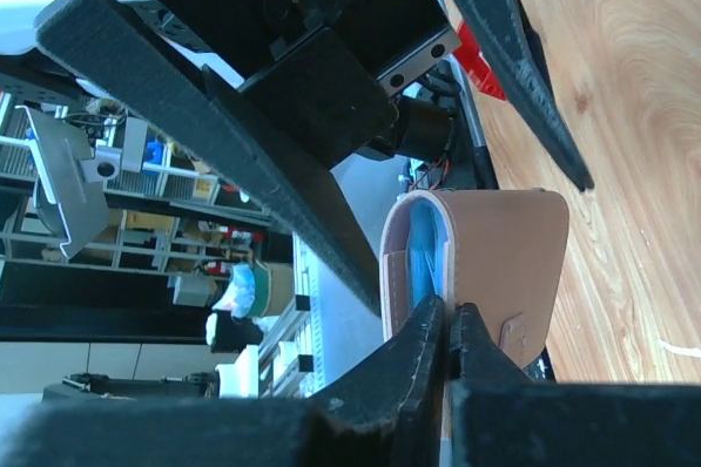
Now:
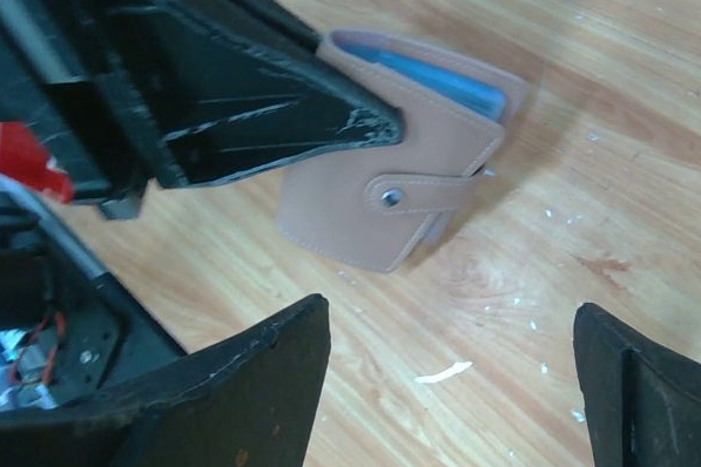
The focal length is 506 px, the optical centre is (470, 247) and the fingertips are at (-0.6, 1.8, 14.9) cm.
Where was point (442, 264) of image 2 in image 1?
out of view
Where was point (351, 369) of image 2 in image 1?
[614, 305]
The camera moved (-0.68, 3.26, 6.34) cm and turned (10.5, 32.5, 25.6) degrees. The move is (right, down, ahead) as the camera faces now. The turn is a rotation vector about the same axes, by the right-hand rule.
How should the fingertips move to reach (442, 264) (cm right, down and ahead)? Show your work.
In image 1: out of view, so can't triangulate
Depth by eye: about 26.3 cm
Right of the camera = (x - centre x) * depth / focal length = (442 - 470) * 26.3 / 506 = -1.5 cm
Down from the camera = (y - centre y) * depth / focal length = (264 - 247) * 26.3 / 506 = 0.9 cm
From the fingertips = (right, down, depth) - fingertips = (-1.5, 0.9, 26.3) - (-0.6, 1.8, 14.9) = (-0.9, -0.9, 11.4) cm
Between the fingers? no
